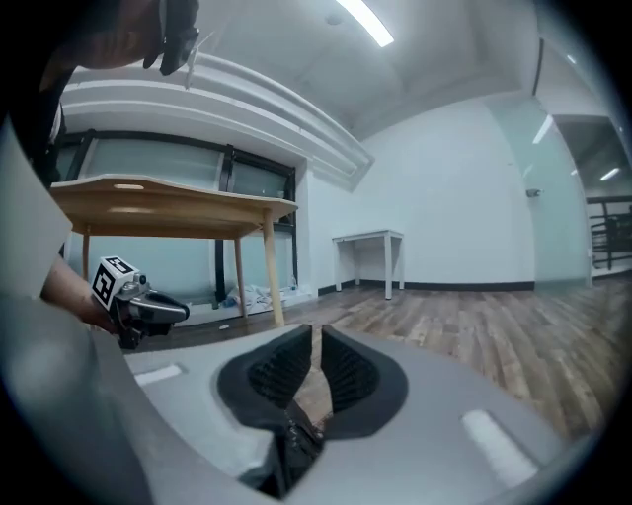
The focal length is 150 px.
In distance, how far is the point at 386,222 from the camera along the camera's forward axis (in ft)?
6.82

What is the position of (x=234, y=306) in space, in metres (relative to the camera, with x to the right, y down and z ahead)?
(-0.745, 0.489, 1.201)

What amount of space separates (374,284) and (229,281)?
2.00 m

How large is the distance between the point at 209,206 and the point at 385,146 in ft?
8.63

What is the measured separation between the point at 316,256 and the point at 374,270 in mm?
1002

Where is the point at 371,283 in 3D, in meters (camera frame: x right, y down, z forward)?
(0.867, 0.498, 2.254)

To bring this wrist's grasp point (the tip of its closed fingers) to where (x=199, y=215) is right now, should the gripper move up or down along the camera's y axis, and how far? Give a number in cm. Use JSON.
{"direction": "up", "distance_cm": 19.9}

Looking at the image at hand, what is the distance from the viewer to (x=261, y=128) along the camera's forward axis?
1405 millimetres

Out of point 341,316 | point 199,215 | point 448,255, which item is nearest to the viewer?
point 199,215

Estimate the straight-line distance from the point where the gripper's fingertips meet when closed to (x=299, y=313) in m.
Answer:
1.29

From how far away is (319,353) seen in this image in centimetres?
67.7

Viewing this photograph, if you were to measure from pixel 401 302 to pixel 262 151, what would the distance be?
7.808 feet

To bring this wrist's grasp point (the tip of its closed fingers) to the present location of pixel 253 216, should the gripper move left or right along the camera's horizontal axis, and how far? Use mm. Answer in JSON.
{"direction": "left", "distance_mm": 289}

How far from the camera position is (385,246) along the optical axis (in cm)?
153.1

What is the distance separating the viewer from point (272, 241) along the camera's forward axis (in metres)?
0.70

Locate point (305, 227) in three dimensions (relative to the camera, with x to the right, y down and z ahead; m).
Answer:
(-0.142, -0.310, 1.827)

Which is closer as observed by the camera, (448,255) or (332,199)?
(448,255)

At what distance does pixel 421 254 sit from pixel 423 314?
39.49 inches

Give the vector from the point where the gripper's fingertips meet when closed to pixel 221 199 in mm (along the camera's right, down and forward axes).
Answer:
(-380, -267, 420)

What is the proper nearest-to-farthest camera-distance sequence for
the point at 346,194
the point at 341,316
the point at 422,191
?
the point at 341,316 < the point at 422,191 < the point at 346,194

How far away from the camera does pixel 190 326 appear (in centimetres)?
86.5

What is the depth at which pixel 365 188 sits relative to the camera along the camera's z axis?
2.32 metres

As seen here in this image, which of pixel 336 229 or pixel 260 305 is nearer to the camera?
pixel 260 305

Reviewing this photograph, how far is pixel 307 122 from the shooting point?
143.1 centimetres

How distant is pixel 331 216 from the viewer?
2120 millimetres

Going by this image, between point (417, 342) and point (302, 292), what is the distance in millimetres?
1275

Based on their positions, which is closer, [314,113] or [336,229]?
[314,113]
